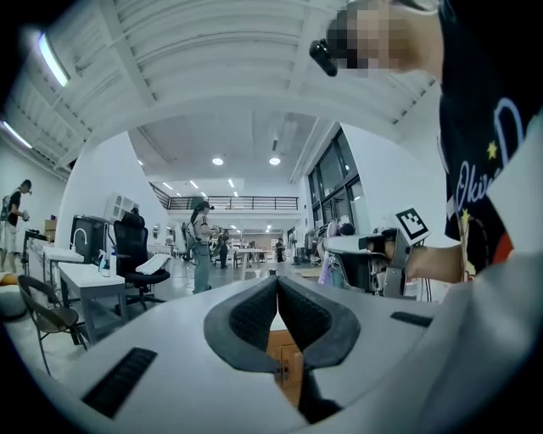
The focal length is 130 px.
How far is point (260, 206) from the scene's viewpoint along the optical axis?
22.616 feet

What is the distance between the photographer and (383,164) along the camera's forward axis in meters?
1.980

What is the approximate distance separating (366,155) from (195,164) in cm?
778.4

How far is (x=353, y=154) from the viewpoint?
2812 mm

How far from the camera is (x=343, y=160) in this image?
386.7 cm

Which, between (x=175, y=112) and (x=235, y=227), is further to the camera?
(x=235, y=227)

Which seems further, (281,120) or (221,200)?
(221,200)

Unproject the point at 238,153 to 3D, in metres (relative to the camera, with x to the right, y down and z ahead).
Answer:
(-1.814, -3.271, 6.180)

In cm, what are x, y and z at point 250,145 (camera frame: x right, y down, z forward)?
(-113.1, -347.9, 582.6)

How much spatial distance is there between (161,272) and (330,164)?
18.752 ft

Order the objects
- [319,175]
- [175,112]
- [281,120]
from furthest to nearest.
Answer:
[319,175] → [281,120] → [175,112]

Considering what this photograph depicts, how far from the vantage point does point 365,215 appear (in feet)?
9.653

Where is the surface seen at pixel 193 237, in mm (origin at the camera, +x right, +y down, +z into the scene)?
(-1238, 346, 1764)

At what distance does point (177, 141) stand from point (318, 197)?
7.200m

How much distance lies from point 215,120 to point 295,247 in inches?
269.88

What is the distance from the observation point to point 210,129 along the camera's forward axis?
463.1 cm

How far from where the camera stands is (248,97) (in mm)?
1121

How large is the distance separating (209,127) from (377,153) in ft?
19.935

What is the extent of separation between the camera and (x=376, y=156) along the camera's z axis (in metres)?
2.137

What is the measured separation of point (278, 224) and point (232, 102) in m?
6.462

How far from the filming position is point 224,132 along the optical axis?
4.969m

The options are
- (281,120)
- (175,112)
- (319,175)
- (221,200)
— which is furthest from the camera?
(221,200)

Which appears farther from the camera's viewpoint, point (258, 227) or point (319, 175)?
point (258, 227)
